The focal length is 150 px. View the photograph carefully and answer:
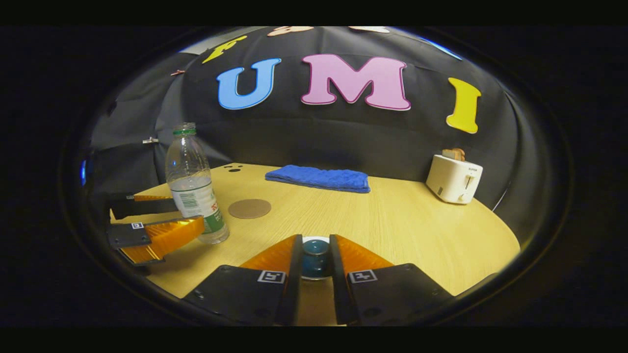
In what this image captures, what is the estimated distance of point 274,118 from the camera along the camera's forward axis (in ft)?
1.648

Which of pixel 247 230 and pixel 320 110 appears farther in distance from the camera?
pixel 320 110

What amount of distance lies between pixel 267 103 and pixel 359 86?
35.1 centimetres

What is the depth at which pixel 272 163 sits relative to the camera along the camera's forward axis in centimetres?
64.0

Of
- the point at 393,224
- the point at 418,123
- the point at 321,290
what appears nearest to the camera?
the point at 321,290

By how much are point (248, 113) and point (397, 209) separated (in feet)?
2.189

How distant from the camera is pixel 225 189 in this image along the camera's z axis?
0.398 meters

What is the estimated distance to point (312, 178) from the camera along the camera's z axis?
467 millimetres

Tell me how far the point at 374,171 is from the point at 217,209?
0.532 metres

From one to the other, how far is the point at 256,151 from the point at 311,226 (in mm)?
510

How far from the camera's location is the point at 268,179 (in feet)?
1.582

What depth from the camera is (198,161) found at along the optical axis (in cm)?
14.4

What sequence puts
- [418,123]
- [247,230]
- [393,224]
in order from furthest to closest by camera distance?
[418,123], [393,224], [247,230]

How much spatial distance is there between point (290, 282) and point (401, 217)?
307 mm

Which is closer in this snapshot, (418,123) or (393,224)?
(393,224)

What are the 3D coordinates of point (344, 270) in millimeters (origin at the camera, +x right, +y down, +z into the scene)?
(19, 60, 80)

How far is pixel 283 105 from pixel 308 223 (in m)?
0.475

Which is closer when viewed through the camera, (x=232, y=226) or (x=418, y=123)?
(x=232, y=226)

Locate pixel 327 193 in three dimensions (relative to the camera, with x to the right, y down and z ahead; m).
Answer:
(0.036, 0.017, 0.404)

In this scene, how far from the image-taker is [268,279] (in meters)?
0.061

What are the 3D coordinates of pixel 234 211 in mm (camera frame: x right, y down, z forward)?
(-177, 58, 292)

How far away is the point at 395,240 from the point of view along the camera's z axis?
0.219m

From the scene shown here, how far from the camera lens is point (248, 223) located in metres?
0.256
